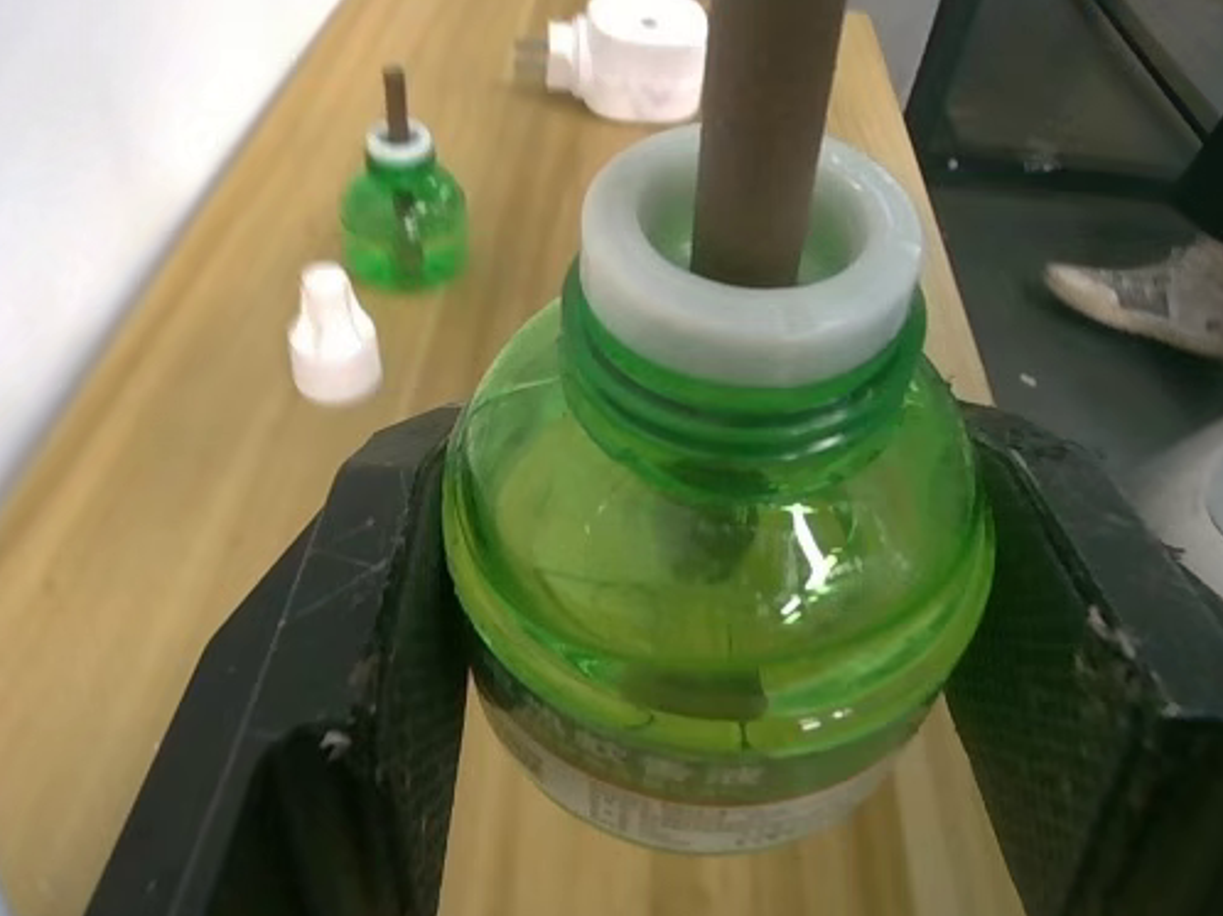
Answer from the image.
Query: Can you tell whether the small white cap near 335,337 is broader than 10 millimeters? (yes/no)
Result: Yes
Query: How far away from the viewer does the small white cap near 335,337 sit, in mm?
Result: That's 283 millimeters.
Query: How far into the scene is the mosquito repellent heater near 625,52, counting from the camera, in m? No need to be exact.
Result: 0.41 meters from the camera.
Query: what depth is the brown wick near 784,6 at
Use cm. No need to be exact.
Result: About 5 centimeters.
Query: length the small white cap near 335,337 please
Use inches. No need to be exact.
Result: My estimate is 2 inches.
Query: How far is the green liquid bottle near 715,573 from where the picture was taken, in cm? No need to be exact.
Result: I'd estimate 6 centimeters.
